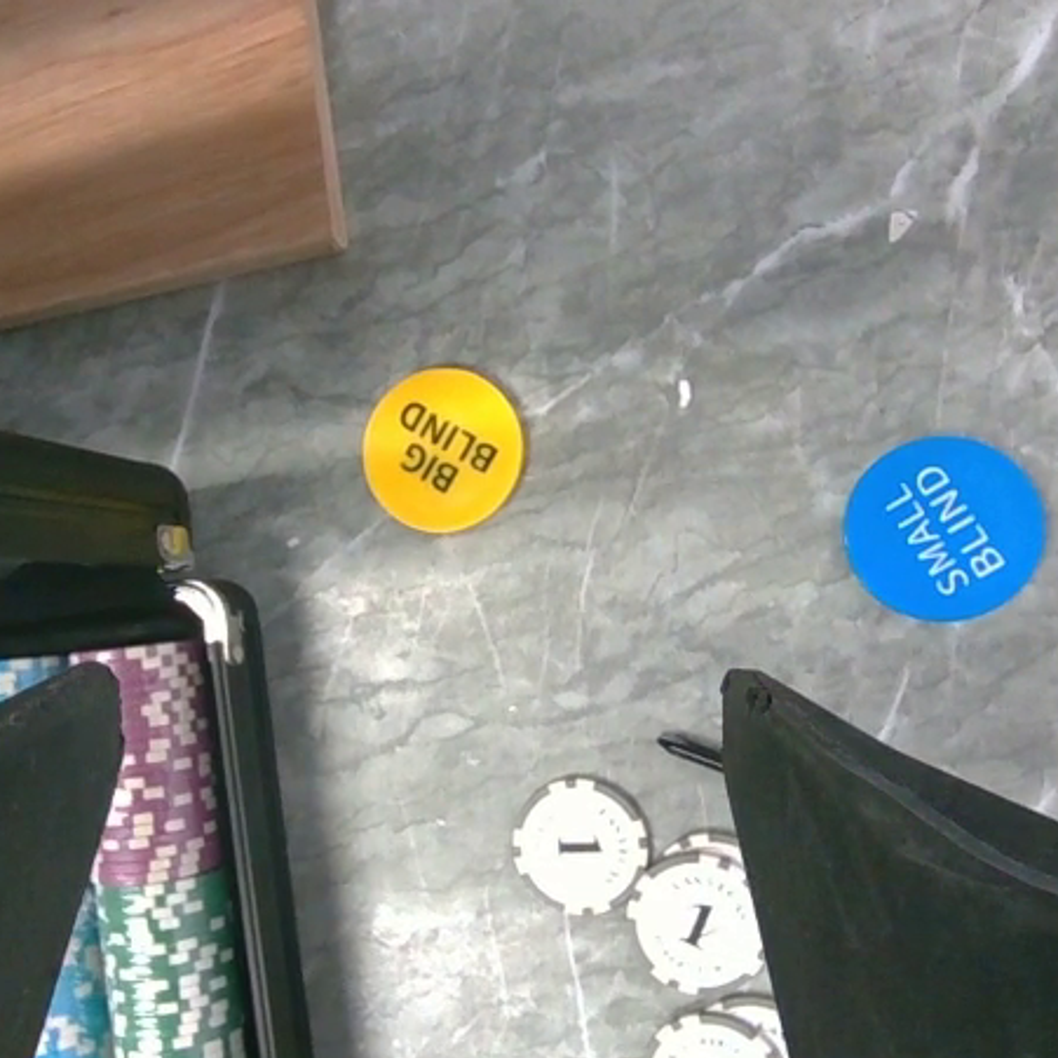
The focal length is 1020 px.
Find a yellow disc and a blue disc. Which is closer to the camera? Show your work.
Yellow disc: at (446, 439), depth ≈ 31.1 cm
Blue disc: at (944, 514), depth ≈ 27.5 cm
Comparison: 27.5 < 31.1
Closer: blue disc
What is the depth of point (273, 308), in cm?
33.1
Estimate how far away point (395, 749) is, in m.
0.318
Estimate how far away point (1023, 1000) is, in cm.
6.8
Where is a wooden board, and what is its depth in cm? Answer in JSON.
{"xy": [102, 134], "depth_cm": 33.3}
